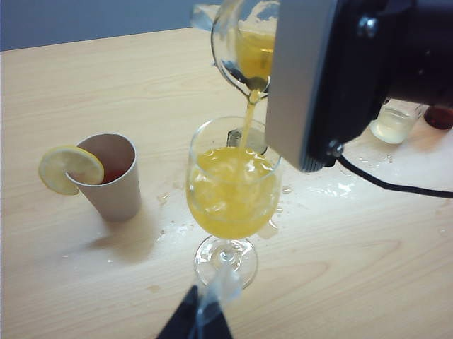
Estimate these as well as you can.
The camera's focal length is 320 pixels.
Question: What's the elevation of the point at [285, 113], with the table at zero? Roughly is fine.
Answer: 283 millimetres.

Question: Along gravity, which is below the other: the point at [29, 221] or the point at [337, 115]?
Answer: The point at [29, 221].

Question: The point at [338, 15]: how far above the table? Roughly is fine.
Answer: 320 millimetres.

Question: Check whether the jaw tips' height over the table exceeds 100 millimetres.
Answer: Yes.

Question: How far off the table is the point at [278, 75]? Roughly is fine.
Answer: 295 millimetres.

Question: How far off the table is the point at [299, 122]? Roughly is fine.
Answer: 284 millimetres.

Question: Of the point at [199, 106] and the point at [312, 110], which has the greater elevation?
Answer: The point at [312, 110].

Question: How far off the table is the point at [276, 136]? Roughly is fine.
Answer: 268 millimetres.

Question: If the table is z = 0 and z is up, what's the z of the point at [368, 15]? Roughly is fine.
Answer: 318 millimetres.

